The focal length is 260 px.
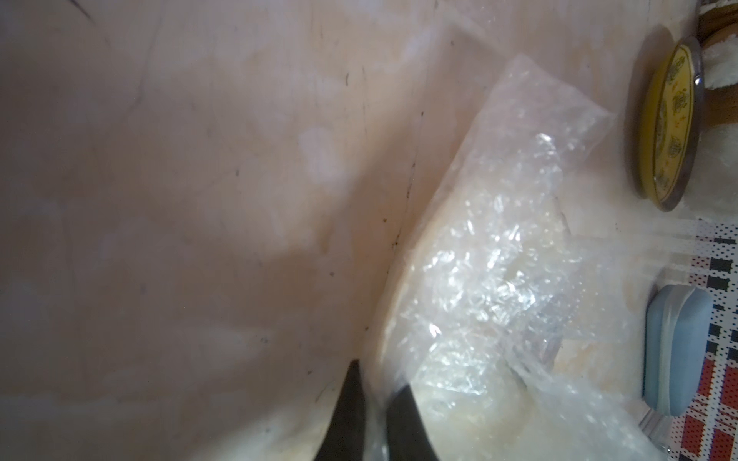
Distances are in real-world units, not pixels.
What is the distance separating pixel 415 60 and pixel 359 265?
8.2cm

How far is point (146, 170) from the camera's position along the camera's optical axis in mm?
68

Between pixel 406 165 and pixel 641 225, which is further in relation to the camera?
pixel 641 225

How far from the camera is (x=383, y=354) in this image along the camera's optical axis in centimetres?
9.4

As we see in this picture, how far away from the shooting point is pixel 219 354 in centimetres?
8.1

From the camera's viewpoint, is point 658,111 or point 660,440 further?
point 660,440

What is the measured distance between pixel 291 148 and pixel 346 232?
3.4 cm

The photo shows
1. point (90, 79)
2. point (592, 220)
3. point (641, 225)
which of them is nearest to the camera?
point (90, 79)

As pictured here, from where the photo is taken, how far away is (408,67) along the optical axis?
0.343ft

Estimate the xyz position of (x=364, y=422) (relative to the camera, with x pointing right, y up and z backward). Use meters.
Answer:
(-0.002, -0.048, -0.068)

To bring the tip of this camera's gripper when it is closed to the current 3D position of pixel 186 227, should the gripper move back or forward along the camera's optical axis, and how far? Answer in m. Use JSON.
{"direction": "back", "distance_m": 0.022}

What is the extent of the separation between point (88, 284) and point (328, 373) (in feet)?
0.25

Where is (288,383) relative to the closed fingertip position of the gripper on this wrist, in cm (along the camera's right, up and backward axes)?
(-3.0, -0.2, 0.2)

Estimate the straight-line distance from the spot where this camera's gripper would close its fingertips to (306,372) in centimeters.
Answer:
2.5

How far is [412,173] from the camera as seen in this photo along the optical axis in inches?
4.35

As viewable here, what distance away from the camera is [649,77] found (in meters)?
0.24

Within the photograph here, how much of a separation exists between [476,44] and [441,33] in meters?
0.02

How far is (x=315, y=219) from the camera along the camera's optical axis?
0.301ft

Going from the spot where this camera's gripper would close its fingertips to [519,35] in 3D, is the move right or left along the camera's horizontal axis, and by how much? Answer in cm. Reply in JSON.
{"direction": "right", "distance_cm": 7.9}

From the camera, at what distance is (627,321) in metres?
0.30

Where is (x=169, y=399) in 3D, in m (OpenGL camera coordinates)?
(-0.060, -0.047, -0.076)

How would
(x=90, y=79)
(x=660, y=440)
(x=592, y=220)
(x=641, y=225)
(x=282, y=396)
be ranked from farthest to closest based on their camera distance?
(x=660, y=440) → (x=641, y=225) → (x=592, y=220) → (x=282, y=396) → (x=90, y=79)

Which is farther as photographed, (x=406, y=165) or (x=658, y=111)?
(x=658, y=111)

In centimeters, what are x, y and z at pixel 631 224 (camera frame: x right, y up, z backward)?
(26.2, 0.4, -26.1)

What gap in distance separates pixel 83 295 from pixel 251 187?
0.05 meters

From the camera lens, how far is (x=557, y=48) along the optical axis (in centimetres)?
16.0

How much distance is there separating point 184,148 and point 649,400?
22.54 inches
